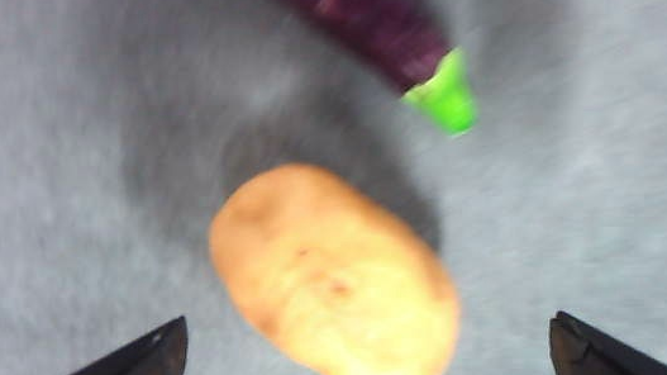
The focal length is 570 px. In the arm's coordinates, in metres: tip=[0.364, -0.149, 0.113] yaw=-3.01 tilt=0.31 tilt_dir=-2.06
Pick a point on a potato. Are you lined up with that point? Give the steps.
Potato: pixel (323, 270)
Going straight down, the gripper lands at: (342, 287)
Offset right in the picture ≈ -0.005 m
Offset up in the picture ≈ 0.006 m
Picture right, in the arm's axes = (cos(yaw), sin(yaw)) = (cos(-3.01), sin(-3.01)) = (-0.991, -0.131)
Picture up, in the arm's axes = (-sin(yaw), cos(yaw)) = (0.131, -0.991)
Move = offset right · picture right + offset up · picture up = -0.005 · (-0.991, -0.131) + 0.006 · (0.131, -0.991) = (0.006, -0.005) m
New position = tip + move = (0.364, -0.149) + (0.006, -0.005) = (0.370, -0.154) m
Length of the move = √(0.006² + (-0.005)²) = 0.008 m
Lined up (within 0.02 m)? 0.008 < 0.02, so yes
